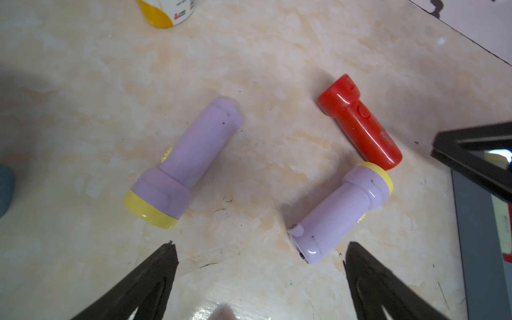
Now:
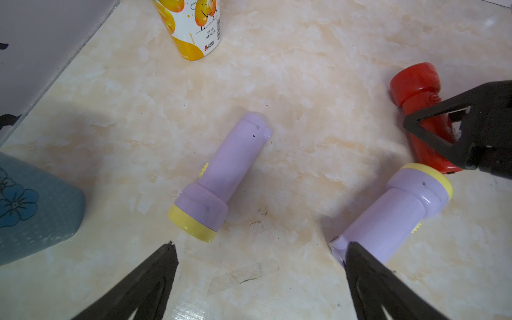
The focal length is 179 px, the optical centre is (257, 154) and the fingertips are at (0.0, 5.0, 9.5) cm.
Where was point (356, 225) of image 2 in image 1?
[313, 214]
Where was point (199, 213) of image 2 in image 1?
[159, 200]
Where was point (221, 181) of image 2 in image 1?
[186, 168]
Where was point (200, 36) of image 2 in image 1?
[170, 2]
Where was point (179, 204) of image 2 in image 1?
[137, 190]
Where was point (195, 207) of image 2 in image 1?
[155, 194]
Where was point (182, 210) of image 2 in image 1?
[140, 197]
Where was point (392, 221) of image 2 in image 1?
[343, 212]
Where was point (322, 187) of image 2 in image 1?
[286, 177]
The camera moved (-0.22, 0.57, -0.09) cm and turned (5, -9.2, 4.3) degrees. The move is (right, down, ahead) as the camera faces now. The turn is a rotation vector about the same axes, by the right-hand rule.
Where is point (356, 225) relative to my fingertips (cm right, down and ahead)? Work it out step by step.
In image 1: (313, 214)
Lens distortion: small
Without the rotation = (313, 214) rotated by (-5, 9.2, -4.3) degrees = (355, 231)
Parallax in y = 231 - 225 = 6 px, too small to triangulate
Depth by eye ≈ 16.6 cm
Right of the camera ≈ 9.1 cm
Down from the camera ≈ 6.2 cm
From the fingertips = (right, down, depth) - fingertips = (9.1, 6.2, 16.6) - (0.0, 5.0, 9.5) = (9.1, 1.2, 7.1) cm
Between the fingers? no
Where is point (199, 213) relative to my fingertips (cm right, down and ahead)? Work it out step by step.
In image 1: (159, 200)
Lens distortion: small
Without the rotation = (159, 200) rotated by (-5, 9.2, -4.3) degrees = (196, 219)
Parallax in y = 219 - 213 = 6 px, too small to triangulate
Depth by eye ≈ 14.3 cm
Right of the camera ≈ -4.7 cm
Down from the camera ≈ 4.4 cm
From the fingertips = (right, down, depth) - fingertips = (-4.7, 4.4, 14.3) - (0.0, 5.0, 9.5) = (-4.7, -0.6, 4.8) cm
Between the fingers? no
